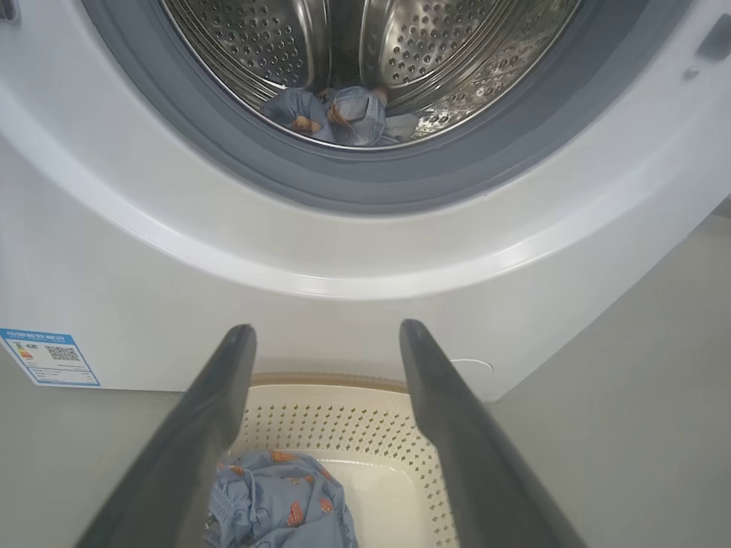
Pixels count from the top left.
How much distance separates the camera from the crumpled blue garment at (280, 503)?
Approx. 31.7 centimeters.
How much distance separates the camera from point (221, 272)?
Approx. 29.0 centimeters.
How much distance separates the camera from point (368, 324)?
Approx. 36.2 centimeters.
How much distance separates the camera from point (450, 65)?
Approx. 56.1 centimeters.
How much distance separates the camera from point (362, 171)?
Approx. 28.2 centimeters.
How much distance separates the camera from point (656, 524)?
Approx. 47.1 centimeters.
